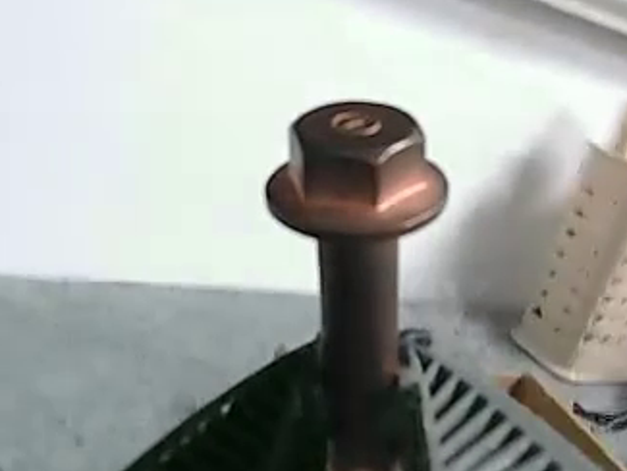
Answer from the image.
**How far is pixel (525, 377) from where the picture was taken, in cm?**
46.5 cm

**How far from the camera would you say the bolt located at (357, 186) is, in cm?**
10.1 cm

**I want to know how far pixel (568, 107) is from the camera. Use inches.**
25.5 in

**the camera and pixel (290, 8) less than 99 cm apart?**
yep

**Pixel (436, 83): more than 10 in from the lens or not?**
yep

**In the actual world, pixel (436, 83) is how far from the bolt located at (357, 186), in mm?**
496 mm

